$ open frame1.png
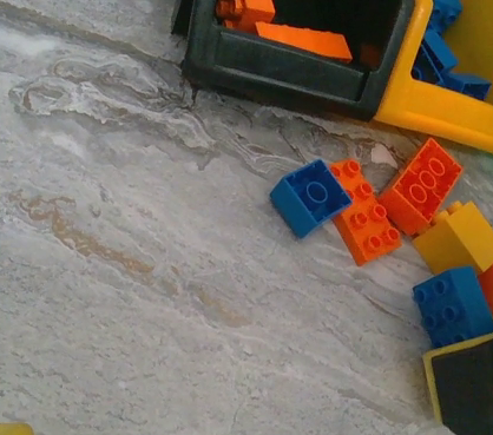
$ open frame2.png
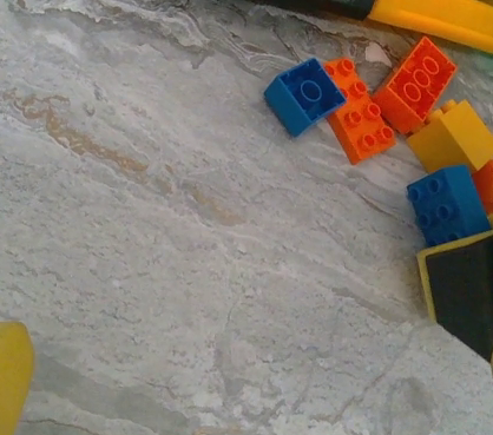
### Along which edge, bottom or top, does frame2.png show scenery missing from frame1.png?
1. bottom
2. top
1

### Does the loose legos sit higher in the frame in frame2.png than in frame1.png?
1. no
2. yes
2

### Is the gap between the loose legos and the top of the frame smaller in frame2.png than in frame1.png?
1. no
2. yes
2

